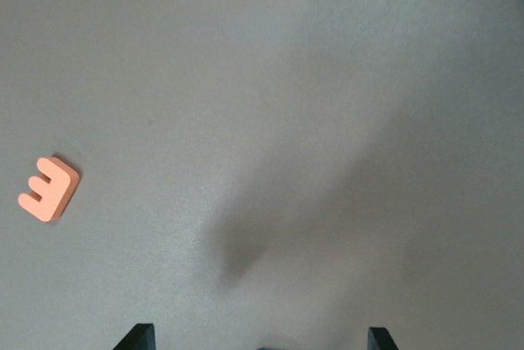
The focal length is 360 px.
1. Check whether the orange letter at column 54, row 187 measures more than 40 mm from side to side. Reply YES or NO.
NO
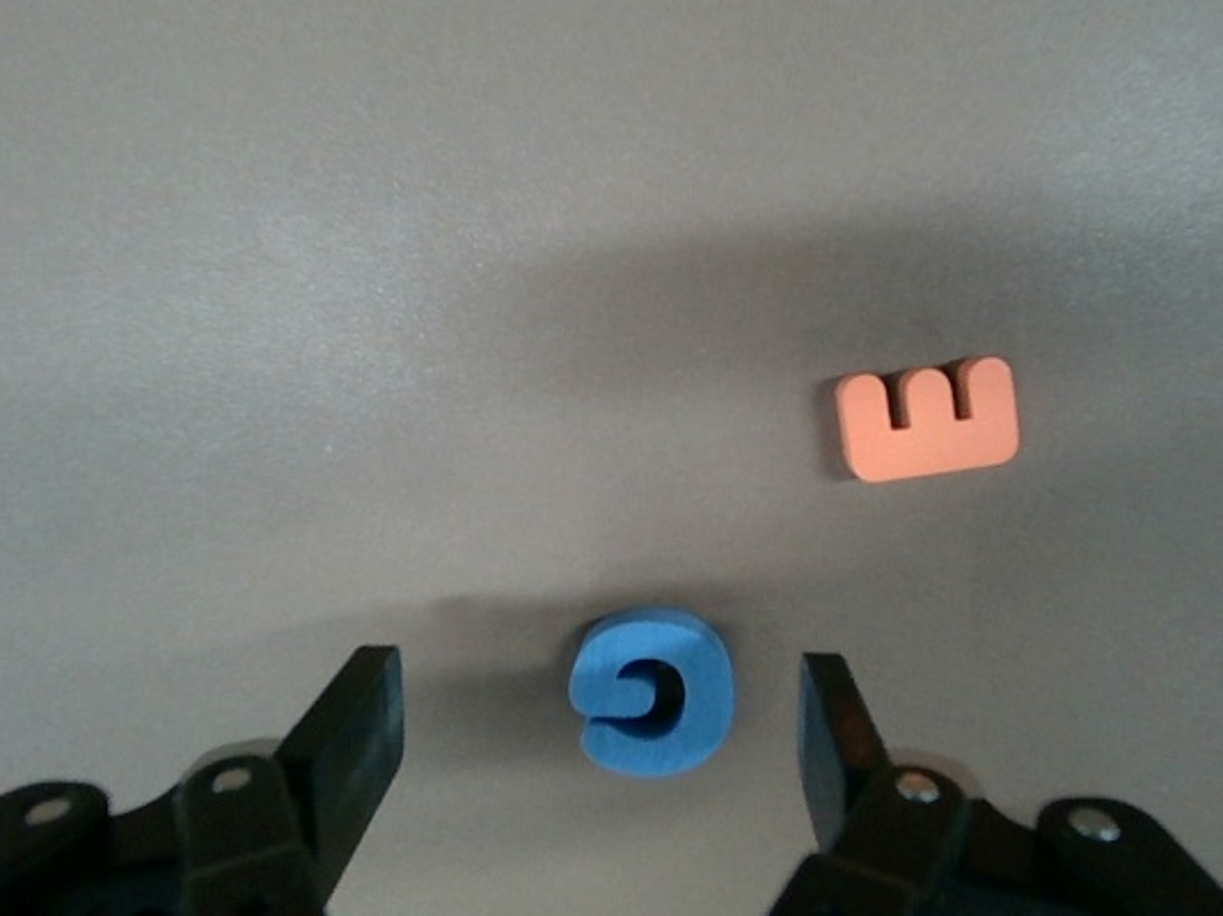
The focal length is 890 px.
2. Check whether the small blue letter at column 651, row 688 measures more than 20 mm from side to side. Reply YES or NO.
YES
